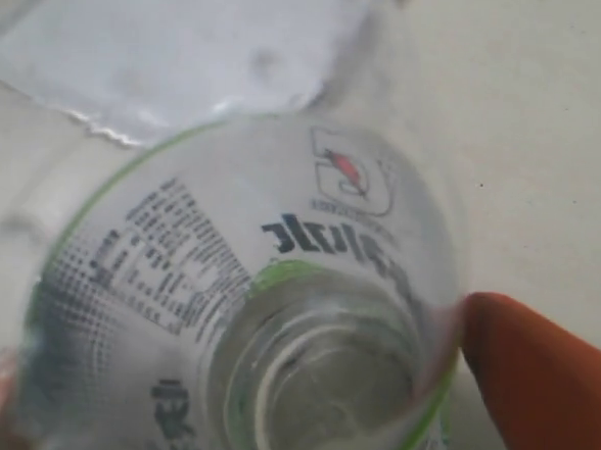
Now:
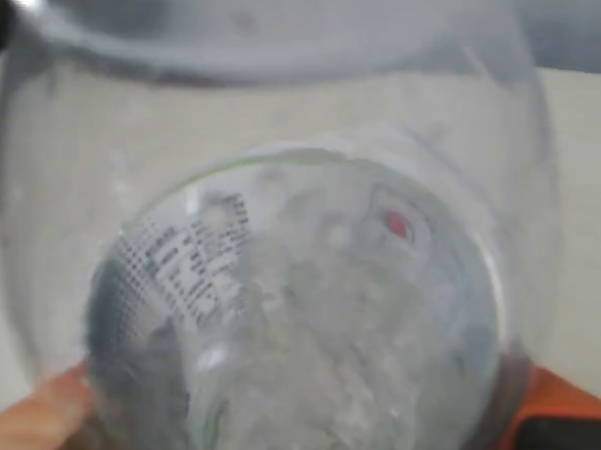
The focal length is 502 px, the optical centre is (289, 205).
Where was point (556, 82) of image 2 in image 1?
out of view
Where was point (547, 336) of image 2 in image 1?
[438, 80]
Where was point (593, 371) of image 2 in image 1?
[495, 116]
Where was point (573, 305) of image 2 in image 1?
[478, 35]
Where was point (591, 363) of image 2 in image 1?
[493, 106]
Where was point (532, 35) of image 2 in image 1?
out of view
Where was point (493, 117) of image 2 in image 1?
out of view
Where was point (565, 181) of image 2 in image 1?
out of view
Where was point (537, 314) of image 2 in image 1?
[428, 55]
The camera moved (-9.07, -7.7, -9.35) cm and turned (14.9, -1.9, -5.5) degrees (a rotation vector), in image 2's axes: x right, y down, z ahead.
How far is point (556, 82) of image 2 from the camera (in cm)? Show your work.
In image 1: out of view, so can't triangulate
Estimated depth ≈ 49.3 cm
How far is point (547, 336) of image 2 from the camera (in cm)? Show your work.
In image 1: (438, 80)
Lens distortion: small
Without the rotation = (438, 80) rotated by (-14.9, 1.9, 5.5) degrees = (457, 228)
Shift in y = 228 - 336 = -108 px
Pixels from centre = 228 - 205 = 23 px
Depth = (focal length · move down - pixels from centre · move ahead) / shift = (502 · (-7.7) - 23 · (-9.35)) / (-108) = (-3865.4 - (-215.05)) / (-108) = -3650.35 / (-108) = 33.8 cm
